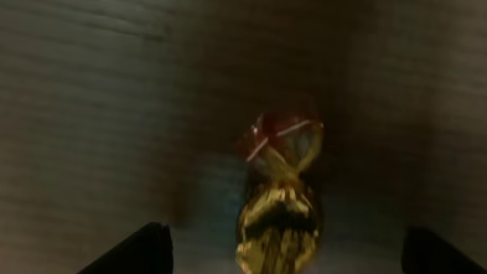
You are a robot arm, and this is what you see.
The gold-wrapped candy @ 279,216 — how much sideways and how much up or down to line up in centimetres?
left: 0.3, then up: 0.6

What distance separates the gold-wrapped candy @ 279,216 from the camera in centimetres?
9.4

